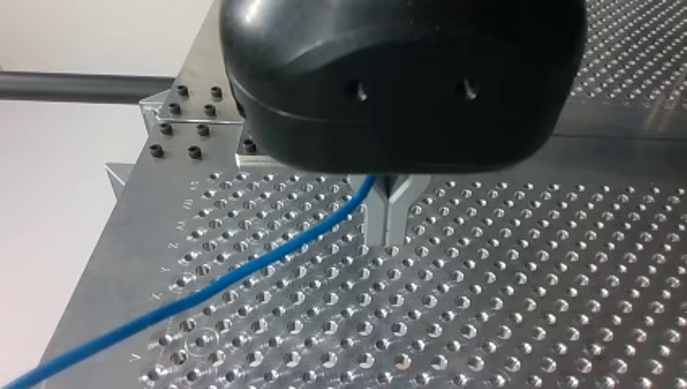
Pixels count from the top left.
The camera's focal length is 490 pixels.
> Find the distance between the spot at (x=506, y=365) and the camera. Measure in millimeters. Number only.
272
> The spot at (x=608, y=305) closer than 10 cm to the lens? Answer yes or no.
no
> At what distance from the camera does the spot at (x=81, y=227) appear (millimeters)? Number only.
365
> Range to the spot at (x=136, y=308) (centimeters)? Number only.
28.5
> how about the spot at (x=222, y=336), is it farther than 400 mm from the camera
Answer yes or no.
no
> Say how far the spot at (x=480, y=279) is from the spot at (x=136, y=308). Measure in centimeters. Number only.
20.7
